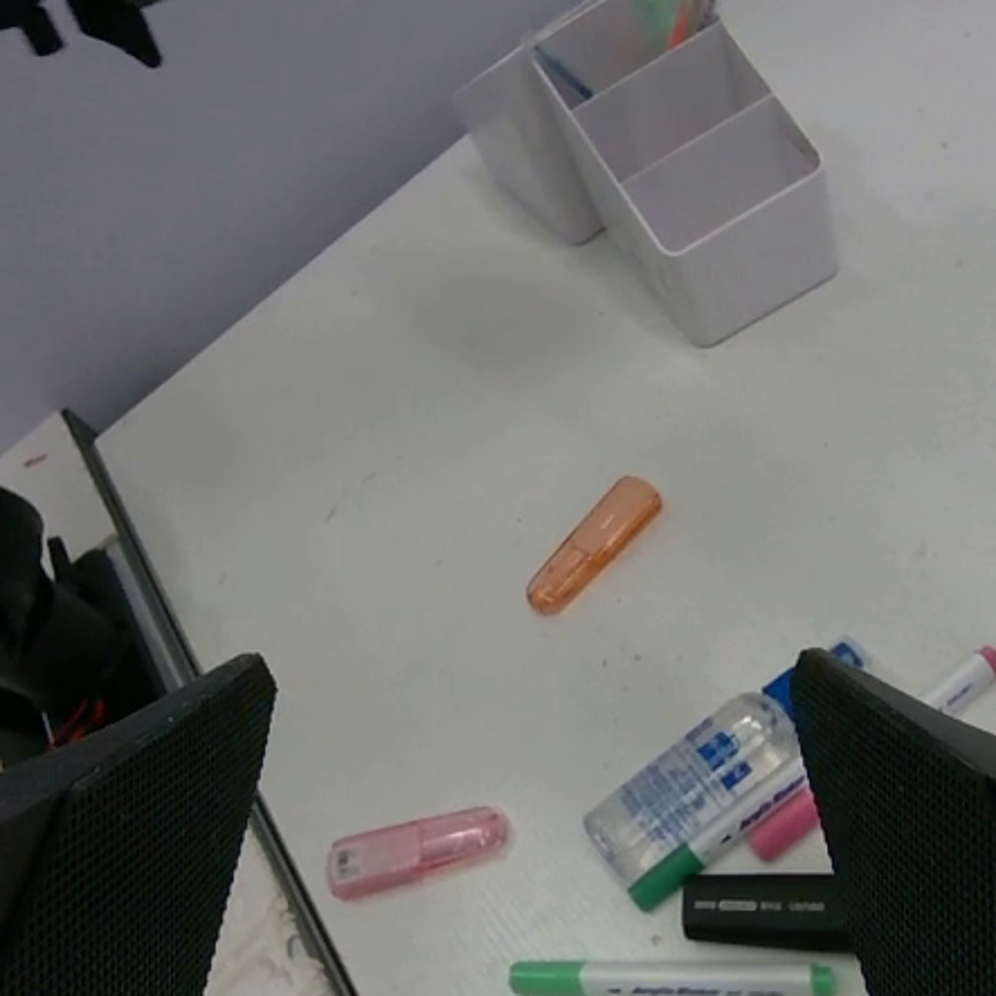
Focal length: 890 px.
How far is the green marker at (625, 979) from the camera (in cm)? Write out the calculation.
True span ≈ 12.3 cm
Edge pixels: (509, 977), (835, 983)
Apparent span = √((835 − 509)² + (983 − 977)²) = 326 px
Distance from the camera = focal length × true span / apparent span = 890 × 12.3 / 326 = 33.6 cm
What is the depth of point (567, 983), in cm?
33.6
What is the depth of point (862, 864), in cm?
11.8
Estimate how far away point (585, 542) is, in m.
0.443
